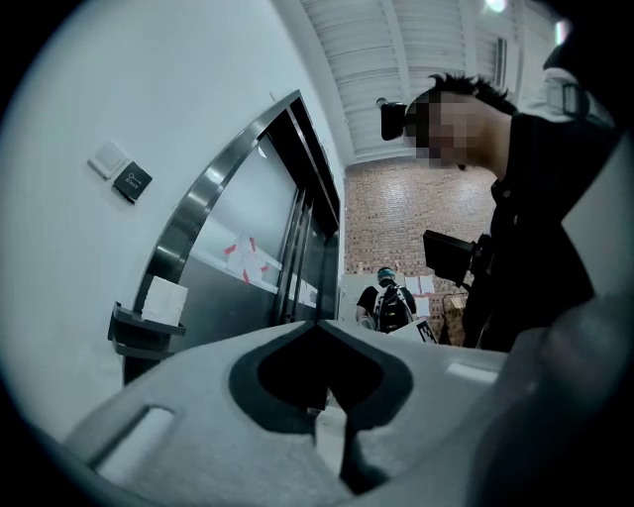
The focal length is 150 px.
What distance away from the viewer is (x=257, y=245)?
995mm

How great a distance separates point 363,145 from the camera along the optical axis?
13.611 feet

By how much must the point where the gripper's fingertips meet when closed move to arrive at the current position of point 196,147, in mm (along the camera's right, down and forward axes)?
(-471, -449, 295)

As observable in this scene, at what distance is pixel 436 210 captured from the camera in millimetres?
2780

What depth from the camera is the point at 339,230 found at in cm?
261.3

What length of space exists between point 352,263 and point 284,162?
2.073 m

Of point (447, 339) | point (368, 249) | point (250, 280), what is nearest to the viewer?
point (250, 280)

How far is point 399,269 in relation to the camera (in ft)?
8.028

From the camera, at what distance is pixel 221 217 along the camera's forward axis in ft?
2.371

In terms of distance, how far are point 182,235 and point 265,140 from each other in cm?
120.8

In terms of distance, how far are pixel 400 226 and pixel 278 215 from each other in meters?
2.625

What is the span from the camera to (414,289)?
2.203 m

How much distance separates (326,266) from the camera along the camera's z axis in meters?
2.291

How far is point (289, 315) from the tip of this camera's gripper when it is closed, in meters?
1.203

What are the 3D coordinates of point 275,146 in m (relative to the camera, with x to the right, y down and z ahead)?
(-0.413, -1.019, 1.248)

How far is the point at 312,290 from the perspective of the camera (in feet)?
6.062

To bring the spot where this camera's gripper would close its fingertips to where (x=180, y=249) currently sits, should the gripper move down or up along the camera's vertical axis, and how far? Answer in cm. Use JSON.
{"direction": "up", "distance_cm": 5.9}

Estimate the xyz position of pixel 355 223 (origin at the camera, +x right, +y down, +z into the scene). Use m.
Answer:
(0.820, -0.620, 3.264)

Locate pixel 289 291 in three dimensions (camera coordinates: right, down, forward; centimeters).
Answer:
(-25.3, 36.0, 127.9)

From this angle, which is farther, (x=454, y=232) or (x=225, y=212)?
(x=454, y=232)

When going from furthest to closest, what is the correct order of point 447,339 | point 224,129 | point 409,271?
point 409,271, point 447,339, point 224,129

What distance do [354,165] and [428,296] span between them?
4.320 meters

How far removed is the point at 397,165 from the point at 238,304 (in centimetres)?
512.8

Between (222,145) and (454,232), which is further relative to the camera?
(454,232)

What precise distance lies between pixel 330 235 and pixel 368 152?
3.827 metres

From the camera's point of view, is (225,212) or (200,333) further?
(225,212)

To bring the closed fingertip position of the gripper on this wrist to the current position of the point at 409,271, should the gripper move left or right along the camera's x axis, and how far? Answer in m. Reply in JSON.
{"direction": "right", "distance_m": 1.592}
